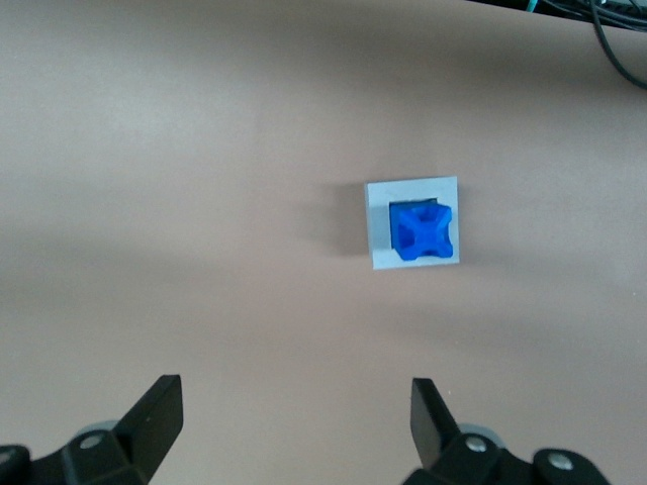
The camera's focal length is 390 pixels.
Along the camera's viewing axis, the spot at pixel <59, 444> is 21 in out.
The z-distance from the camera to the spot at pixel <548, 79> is 18 in.
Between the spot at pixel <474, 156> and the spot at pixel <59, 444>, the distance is 27 in.
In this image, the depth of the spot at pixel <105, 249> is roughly 19 in.
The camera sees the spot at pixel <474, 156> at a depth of 18 in.
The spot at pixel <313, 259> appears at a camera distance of 19 in.
